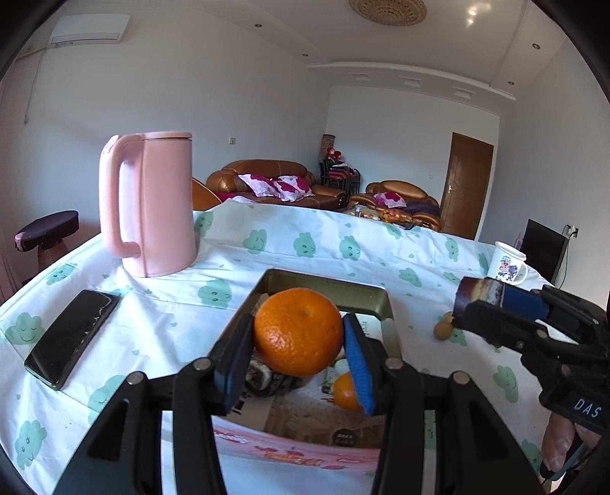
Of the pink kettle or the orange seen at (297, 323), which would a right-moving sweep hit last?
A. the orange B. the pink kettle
A
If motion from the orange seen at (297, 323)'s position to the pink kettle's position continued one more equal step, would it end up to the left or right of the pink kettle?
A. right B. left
B
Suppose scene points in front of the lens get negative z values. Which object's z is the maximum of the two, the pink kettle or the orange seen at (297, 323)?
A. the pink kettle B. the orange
B
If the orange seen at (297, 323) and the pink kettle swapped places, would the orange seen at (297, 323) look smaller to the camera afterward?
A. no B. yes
B
